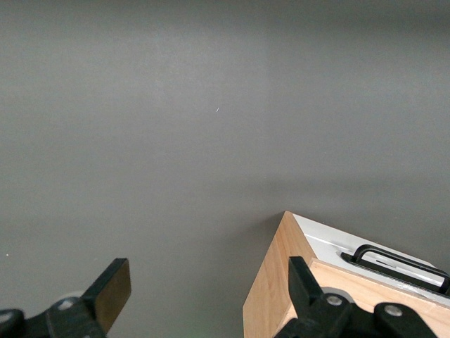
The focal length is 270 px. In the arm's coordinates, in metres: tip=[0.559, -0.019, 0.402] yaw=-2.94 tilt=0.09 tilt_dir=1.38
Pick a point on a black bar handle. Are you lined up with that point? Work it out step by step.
Black bar handle: pixel (356, 257)
Where the gripper would land: (229, 168)
Offset right in the image: about 0.206 m
Offset up in the image: about -0.123 m
Image right, in the arm's axes = (cos(yaw), sin(yaw)) = (cos(-2.94), sin(-2.94)) = (-0.980, -0.200)
Image up, in the arm's axes = (-sin(yaw), cos(yaw)) = (0.200, -0.980)
Move = offset right * image right + offset up * image up = 0.206 * (-0.980, -0.200) + (-0.123) * (0.200, -0.980) = (-0.226, 0.079) m
Goal = tip + move = (0.559, -0.019) + (-0.226, 0.079) = (0.333, 0.060) m
Length of the move = sqrt((-0.226)^2 + 0.079^2) = 0.239 m
Lined up (within 0.02 m)? 0.239 >= 0.02, so no
